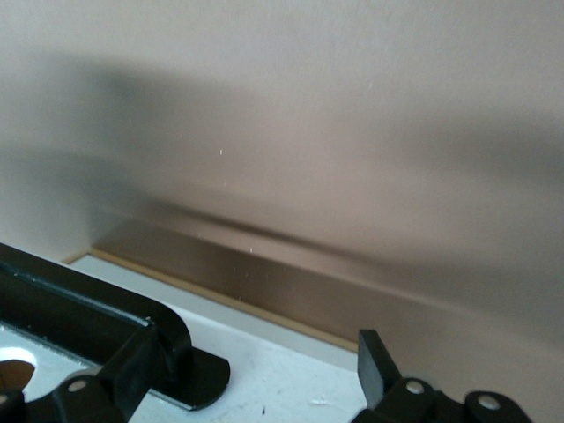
Aligning the TCP with the handle at column 79, row 304 requires a shift to the left.
Along the tool axis, the handle at column 79, row 304 sits beyond the tool tip by 2.1 in.
